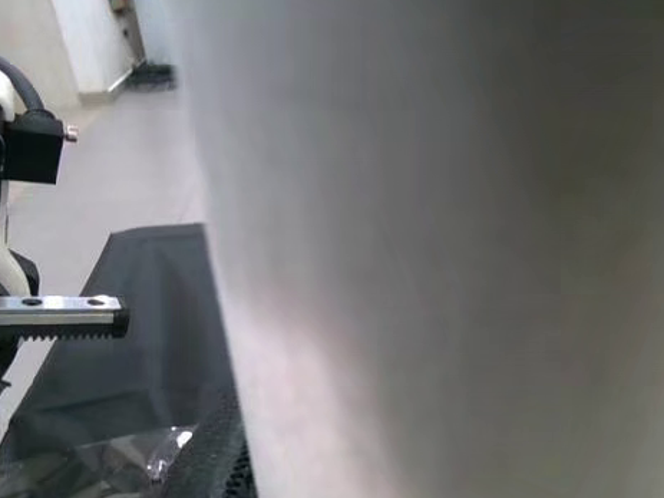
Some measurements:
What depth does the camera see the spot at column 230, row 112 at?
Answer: 51 millimetres
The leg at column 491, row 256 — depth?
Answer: 46 millimetres
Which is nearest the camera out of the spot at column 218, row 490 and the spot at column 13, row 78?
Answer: The spot at column 218, row 490
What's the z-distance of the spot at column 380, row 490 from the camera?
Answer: 60 millimetres
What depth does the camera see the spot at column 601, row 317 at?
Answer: 47 millimetres
